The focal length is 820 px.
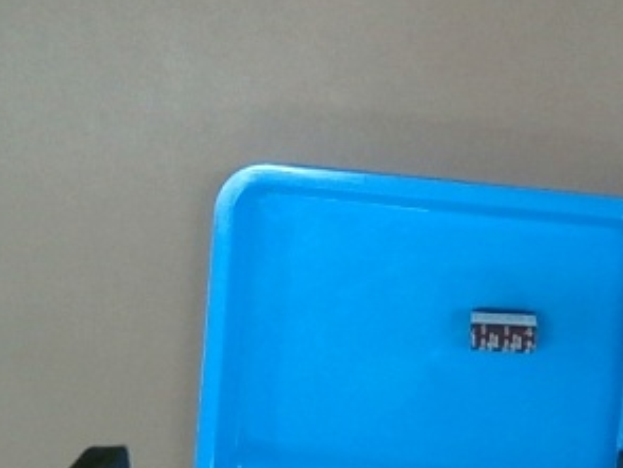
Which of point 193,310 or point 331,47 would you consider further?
point 193,310

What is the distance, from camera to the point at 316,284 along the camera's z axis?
2.036ft

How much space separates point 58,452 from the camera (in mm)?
674

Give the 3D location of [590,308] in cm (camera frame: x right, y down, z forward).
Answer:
(20.5, 5.5, 58.7)

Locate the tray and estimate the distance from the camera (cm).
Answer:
(234, 346), 62.6 cm

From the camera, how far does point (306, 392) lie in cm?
63.3

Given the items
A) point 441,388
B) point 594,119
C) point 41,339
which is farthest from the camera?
point 41,339

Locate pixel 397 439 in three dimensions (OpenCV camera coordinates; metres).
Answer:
(0.066, 0.154, 0.625)

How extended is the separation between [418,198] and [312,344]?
5.49 inches

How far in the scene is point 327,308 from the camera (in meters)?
0.622

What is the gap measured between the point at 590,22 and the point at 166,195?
0.338 metres

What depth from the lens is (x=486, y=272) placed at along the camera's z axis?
598 mm

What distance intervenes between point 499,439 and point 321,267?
185 millimetres

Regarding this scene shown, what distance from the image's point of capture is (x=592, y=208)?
0.551 metres

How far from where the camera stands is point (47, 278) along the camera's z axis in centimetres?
65.8

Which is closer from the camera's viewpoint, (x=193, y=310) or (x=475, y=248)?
(x=475, y=248)

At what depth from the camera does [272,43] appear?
0.607m

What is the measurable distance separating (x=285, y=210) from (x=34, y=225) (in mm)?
193
